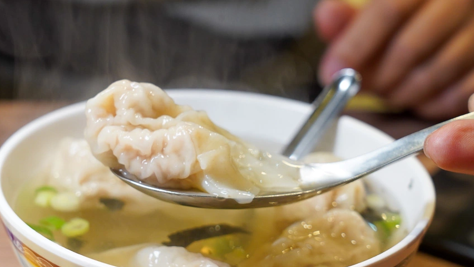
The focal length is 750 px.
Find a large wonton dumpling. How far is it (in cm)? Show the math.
Location: (178, 145)
Edges: (87, 110), (295, 188)
Span in pixels = √((295 - 87)² + (188 - 110)²) = 222 px
Real span ≈ 8.1 cm
Depth = focal length × real span / span in pixels = 750 × 8.1 / 222 = 27.4 cm
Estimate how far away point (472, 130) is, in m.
0.239
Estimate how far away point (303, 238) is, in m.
0.295
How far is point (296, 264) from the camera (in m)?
0.281
